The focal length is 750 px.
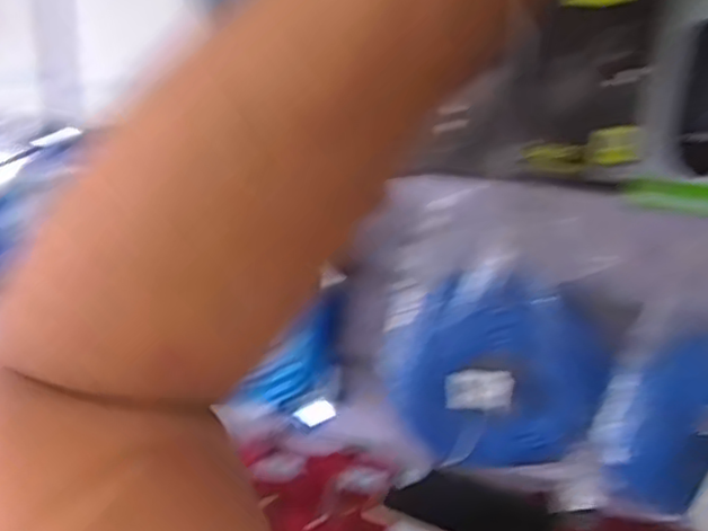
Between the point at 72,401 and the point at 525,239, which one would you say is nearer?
the point at 72,401

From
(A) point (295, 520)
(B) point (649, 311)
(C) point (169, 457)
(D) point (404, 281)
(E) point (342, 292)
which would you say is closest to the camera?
(C) point (169, 457)

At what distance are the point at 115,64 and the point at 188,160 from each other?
0.360 metres

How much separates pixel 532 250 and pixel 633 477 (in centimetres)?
18.3

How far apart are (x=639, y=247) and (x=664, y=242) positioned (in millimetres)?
17

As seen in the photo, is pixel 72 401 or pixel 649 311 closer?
pixel 72 401

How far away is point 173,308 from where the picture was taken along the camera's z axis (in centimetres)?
20.5

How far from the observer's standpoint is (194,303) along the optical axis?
8.02 inches

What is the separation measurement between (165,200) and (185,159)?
0.041 ft

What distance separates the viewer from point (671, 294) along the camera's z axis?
1.783 feet

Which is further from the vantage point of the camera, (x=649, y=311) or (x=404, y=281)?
(x=404, y=281)

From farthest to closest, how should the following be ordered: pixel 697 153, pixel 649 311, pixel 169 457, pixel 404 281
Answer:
pixel 404 281
pixel 649 311
pixel 697 153
pixel 169 457

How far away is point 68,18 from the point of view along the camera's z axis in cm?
49.3

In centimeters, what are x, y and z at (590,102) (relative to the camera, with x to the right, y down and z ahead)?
(14.6, -10.1, 45.9)

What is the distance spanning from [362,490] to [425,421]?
0.129 meters

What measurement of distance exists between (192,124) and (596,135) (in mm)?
343

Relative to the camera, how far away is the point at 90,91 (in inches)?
20.51

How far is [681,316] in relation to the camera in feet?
1.796

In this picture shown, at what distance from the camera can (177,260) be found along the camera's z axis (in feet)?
0.654

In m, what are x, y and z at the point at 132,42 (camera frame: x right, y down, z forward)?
(-0.147, -0.149, 0.503)

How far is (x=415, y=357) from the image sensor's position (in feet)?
2.045

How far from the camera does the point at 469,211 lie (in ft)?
1.860

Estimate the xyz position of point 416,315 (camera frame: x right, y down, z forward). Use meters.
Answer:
(0.052, 0.041, 0.611)
